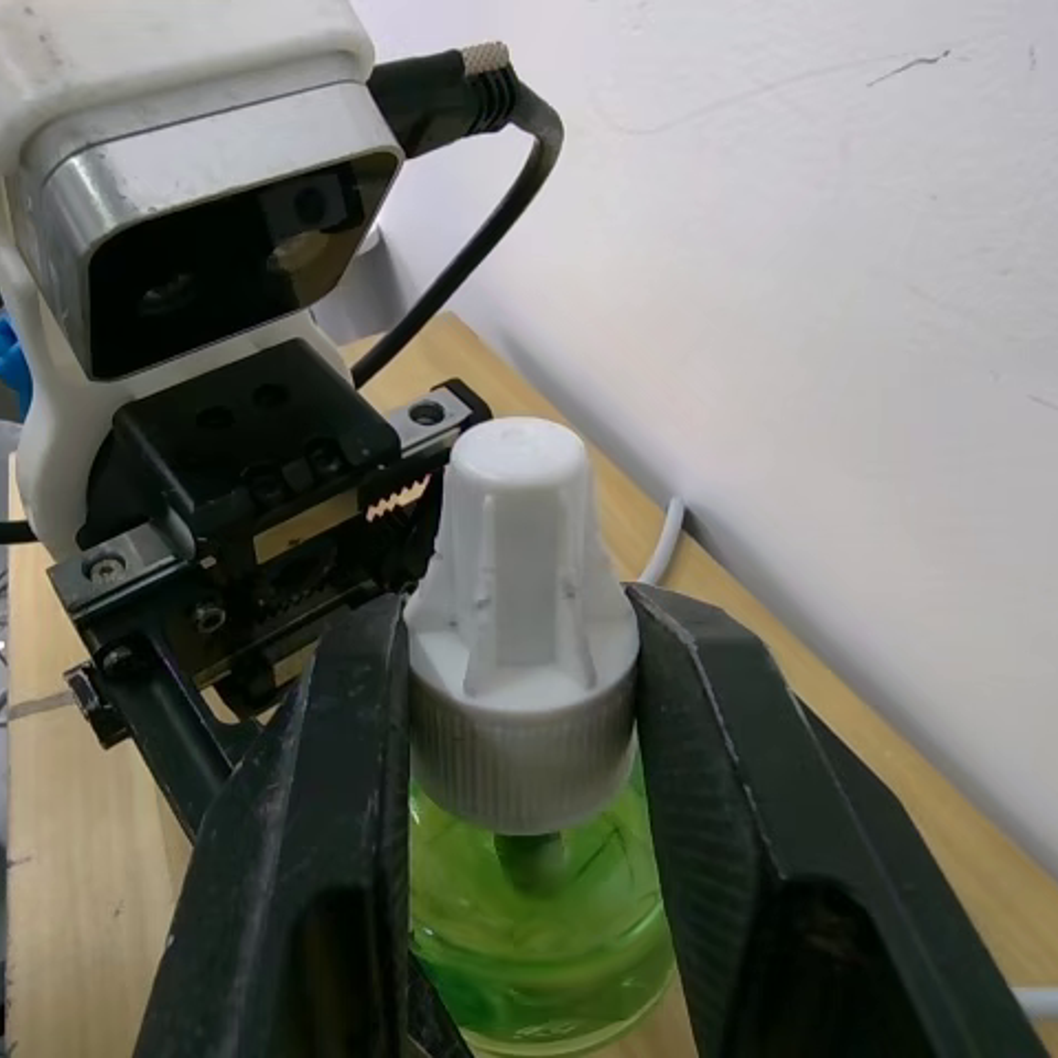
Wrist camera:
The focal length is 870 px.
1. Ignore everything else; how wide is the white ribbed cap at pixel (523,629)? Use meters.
0.023 m
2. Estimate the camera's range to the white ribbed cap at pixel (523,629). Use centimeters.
8.5 cm
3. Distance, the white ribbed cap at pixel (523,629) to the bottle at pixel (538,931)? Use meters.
0.046 m
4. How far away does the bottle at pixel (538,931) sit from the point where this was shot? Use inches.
4.2 in
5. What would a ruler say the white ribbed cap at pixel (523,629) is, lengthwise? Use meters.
0.043 m
